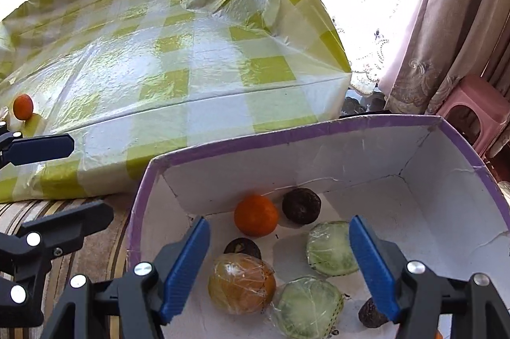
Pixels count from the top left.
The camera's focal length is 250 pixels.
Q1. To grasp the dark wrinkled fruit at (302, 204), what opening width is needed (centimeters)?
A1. 4.2 centimeters

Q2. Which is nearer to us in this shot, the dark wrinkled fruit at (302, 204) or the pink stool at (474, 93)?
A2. the dark wrinkled fruit

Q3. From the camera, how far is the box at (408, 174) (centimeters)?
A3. 30.5 centimeters

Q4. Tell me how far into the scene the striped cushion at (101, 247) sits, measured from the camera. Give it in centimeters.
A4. 14.5 centimeters

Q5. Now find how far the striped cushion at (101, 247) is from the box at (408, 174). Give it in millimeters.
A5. 358 millimeters

